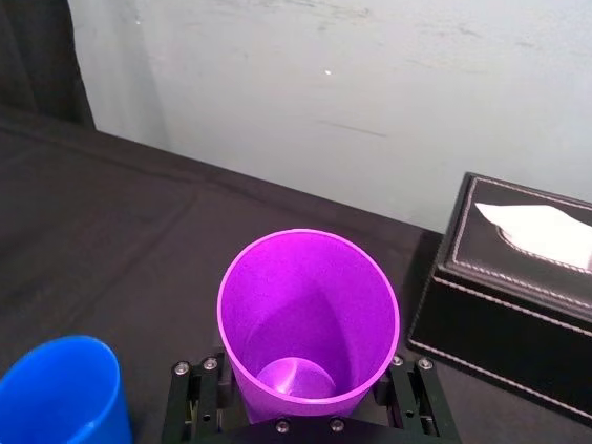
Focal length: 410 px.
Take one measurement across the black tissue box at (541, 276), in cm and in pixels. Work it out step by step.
True span ≈ 14.9 cm
Edge pixels: (504, 387), (569, 198)
Span in the image = sqrt((569 - 504)^2 + (387 - 198)^2) = 200 px
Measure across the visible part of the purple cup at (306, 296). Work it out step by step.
True span ≈ 6.5 cm
Edge pixels: (301, 228), (316, 415)
Span in the image = sqrt((316 - 301)^2 + (415 - 228)^2) = 188 px
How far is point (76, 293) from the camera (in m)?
0.37
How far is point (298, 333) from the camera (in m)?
0.19
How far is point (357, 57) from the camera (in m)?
0.63
